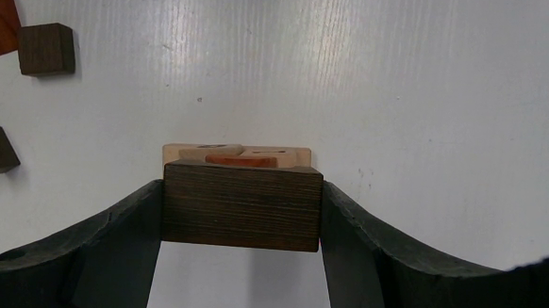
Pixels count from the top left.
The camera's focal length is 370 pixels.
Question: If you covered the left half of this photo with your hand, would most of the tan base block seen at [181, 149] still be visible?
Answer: No

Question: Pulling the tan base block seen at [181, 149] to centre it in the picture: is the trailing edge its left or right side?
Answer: Left

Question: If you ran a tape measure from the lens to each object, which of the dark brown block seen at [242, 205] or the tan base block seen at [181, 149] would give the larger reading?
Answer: The tan base block

